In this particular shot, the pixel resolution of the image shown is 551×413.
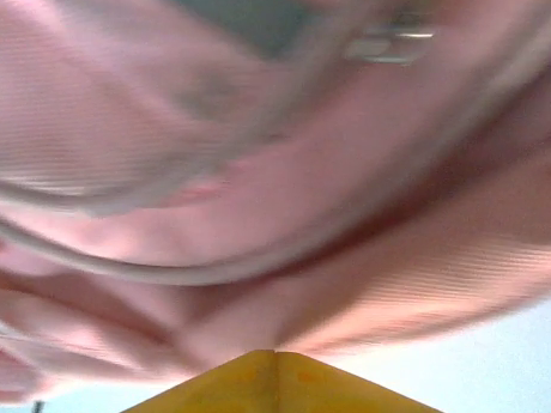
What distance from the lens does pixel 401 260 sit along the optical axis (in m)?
0.112

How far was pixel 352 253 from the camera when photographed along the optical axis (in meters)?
0.117

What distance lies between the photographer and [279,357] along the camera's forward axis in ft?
0.281

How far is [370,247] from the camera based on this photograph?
115 millimetres

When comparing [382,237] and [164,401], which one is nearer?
[164,401]

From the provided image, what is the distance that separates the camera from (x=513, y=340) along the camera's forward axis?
149mm

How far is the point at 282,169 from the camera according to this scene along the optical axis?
4.39 inches

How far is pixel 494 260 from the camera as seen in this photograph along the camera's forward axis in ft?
0.351

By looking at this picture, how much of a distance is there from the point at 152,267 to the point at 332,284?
0.155 ft

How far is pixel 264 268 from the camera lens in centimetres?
12.1

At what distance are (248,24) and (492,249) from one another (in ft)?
0.240

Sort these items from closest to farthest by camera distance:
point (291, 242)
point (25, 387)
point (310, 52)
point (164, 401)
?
point (164, 401) < point (310, 52) < point (291, 242) < point (25, 387)

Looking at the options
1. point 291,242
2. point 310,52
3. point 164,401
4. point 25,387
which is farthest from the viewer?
point 25,387

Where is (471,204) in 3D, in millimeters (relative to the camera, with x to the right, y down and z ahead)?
(45, -1, 108)

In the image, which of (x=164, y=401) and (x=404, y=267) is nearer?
(x=164, y=401)

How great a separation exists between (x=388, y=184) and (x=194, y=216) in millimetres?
48

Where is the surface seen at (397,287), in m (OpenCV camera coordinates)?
(0.029, 0.019, 0.113)

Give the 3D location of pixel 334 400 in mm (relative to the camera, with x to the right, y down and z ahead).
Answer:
(9, 29, 71)

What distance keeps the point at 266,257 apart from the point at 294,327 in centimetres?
1.9

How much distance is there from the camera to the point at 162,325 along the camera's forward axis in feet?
0.432

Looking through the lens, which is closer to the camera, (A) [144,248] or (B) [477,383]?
(A) [144,248]
